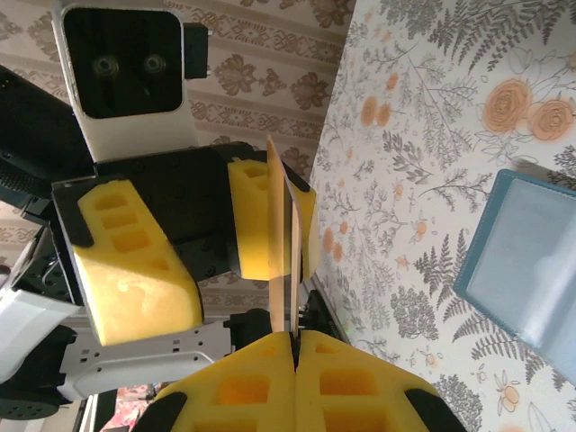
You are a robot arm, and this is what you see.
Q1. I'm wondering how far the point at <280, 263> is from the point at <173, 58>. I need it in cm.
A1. Approx. 10.3cm

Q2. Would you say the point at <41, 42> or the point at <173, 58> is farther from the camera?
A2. The point at <41, 42>

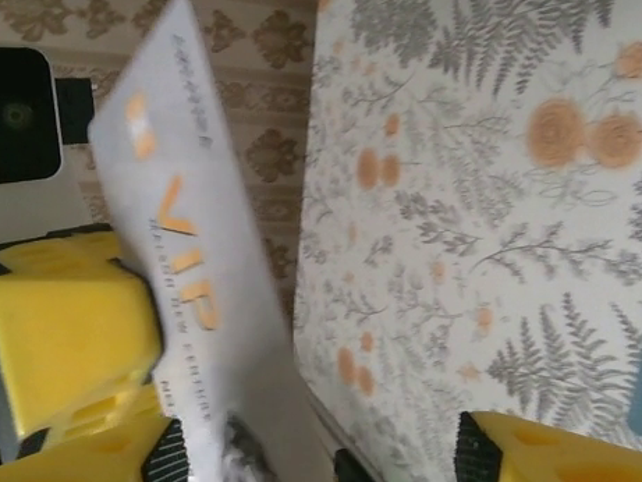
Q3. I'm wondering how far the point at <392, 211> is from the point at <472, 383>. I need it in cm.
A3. Approx. 16.1cm

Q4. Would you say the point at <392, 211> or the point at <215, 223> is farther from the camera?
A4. The point at <392, 211>

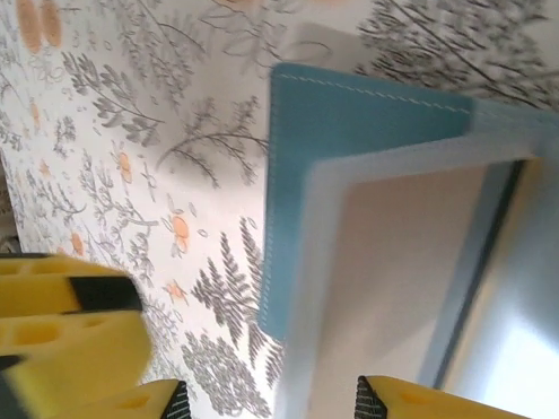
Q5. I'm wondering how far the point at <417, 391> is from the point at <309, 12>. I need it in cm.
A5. Approx. 11.0cm

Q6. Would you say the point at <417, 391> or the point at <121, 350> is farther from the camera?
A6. The point at <121, 350>

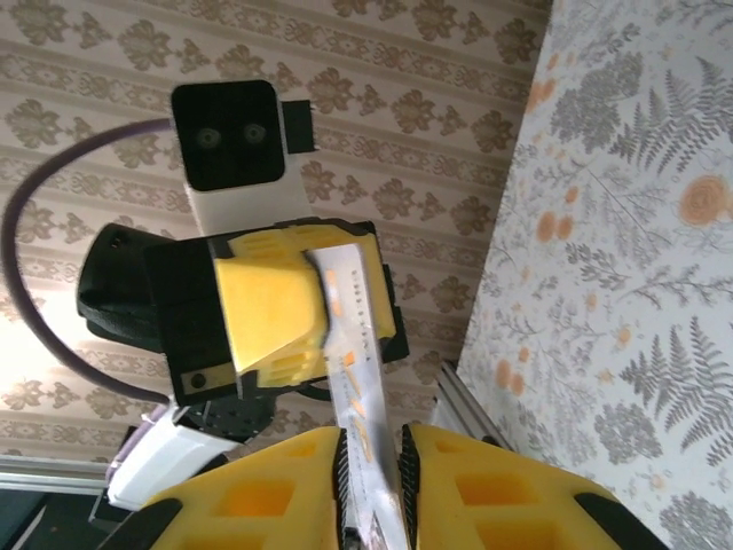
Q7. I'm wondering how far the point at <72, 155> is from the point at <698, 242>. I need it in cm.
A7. Approx. 42.0cm

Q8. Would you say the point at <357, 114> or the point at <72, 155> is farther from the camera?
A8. The point at <357, 114>

